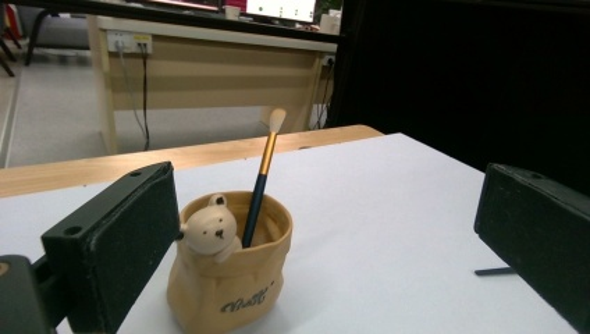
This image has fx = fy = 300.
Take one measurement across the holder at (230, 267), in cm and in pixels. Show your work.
Physical span ≈ 7.1 cm
Edge pixels: (177, 255), (281, 273)
Apparent span = sqrt((281 - 177)^2 + (273 - 255)^2) = 106 px
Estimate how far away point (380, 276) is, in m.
0.29
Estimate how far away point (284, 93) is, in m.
1.92
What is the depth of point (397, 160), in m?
0.54
